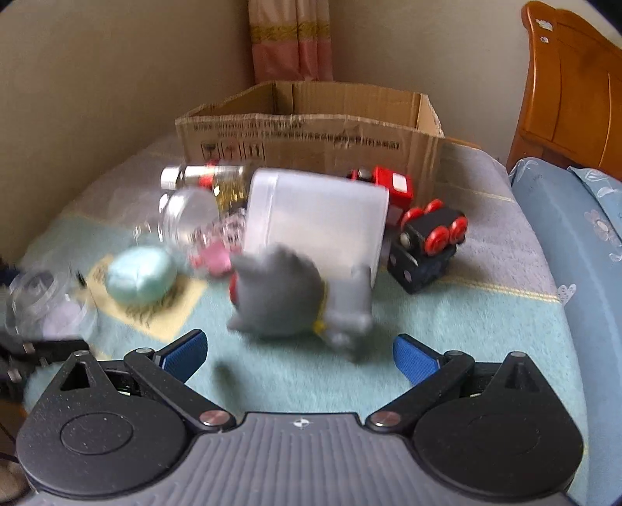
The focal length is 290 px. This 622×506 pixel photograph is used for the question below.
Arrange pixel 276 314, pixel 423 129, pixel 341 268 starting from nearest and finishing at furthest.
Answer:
pixel 276 314, pixel 341 268, pixel 423 129

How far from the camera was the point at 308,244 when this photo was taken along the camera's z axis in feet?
0.542

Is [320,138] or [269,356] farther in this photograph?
[320,138]

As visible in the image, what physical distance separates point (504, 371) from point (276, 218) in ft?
0.458

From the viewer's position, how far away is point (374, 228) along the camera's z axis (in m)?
0.158

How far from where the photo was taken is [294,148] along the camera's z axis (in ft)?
0.774

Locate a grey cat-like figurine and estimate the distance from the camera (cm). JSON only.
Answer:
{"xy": [296, 296], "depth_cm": 13.3}

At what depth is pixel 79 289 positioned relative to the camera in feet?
0.632

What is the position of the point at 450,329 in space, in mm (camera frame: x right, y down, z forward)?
(95, 39, 163)

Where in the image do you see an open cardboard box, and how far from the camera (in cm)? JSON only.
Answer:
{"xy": [311, 129], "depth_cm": 21.9}

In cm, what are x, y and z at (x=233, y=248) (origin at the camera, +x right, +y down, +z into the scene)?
(-4.5, -1.2, 19.1)

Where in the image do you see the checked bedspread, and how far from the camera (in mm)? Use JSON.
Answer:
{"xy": [467, 311], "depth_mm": 171}

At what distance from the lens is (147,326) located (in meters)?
0.171

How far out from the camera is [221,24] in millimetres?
543

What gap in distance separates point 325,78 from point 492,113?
2.118 ft

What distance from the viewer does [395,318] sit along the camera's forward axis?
17.1 centimetres

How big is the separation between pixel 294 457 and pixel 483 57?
1.190m

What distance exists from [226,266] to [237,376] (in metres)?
0.076

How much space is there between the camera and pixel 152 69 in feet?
1.390

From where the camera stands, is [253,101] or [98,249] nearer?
[98,249]
